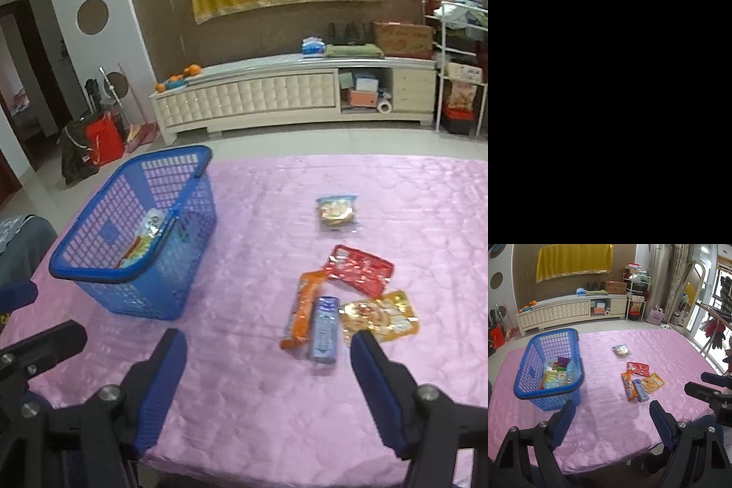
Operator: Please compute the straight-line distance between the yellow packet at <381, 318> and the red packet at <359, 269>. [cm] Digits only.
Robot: 7.6
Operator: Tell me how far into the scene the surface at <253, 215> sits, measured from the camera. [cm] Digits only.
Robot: 49.3
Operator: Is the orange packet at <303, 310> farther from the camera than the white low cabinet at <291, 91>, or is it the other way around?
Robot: white low cabinet
